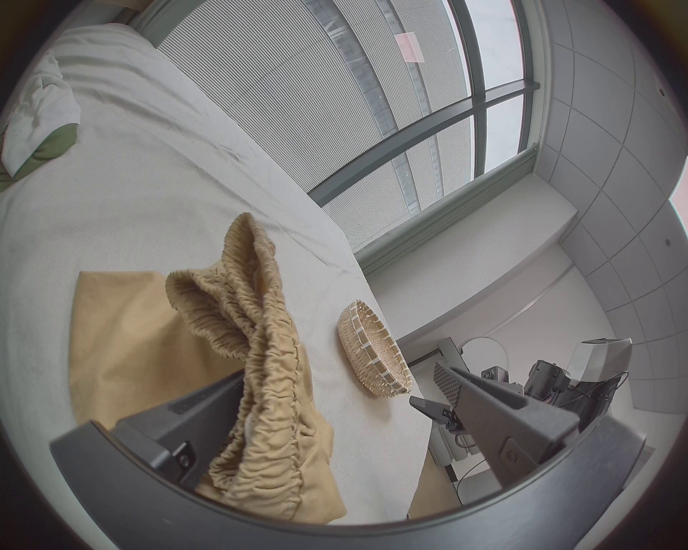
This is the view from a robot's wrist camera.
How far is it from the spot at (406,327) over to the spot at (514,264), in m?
approx 1.333 meters
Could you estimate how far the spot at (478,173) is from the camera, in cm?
It's 156.4 centimeters away.
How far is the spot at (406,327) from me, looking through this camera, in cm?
Maybe 182.0 centimeters.
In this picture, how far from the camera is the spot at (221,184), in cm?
Roughly 32.0 centimeters from the viewpoint.
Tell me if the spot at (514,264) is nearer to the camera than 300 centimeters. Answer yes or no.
Yes
